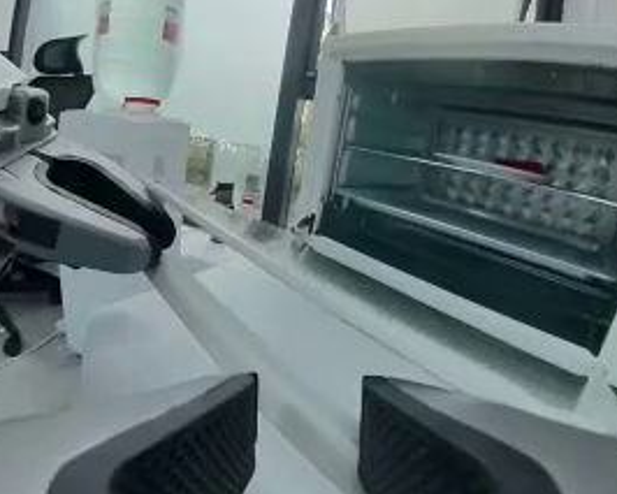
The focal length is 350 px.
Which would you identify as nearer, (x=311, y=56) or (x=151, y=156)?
(x=151, y=156)

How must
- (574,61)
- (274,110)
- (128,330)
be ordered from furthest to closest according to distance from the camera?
(274,110) → (128,330) → (574,61)

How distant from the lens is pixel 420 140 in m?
0.511

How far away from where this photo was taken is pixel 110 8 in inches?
29.72

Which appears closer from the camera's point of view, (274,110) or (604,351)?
(604,351)

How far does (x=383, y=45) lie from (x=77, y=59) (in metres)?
1.460

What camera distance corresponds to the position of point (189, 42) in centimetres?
130.7

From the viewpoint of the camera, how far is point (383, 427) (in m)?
0.087

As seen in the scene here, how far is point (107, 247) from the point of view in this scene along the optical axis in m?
0.173

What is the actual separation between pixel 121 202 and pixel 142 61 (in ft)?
2.738

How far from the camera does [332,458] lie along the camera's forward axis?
4.10 inches

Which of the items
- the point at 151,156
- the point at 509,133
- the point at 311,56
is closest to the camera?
the point at 509,133

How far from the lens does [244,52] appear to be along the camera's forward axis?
1266 millimetres

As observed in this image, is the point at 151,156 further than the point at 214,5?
No

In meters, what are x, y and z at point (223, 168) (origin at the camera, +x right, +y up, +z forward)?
(-0.371, 0.341, 1.485)

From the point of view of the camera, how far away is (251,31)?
1234mm

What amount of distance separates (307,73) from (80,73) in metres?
0.959

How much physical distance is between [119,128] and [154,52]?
0.247 metres

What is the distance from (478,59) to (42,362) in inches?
56.03

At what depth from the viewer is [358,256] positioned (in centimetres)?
37.8

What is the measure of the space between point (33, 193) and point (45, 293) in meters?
1.592

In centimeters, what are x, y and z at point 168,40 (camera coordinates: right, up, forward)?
(-40.1, 57.6, 85.5)

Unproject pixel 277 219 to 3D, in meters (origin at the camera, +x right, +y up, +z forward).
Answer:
(-0.120, 0.106, 1.337)
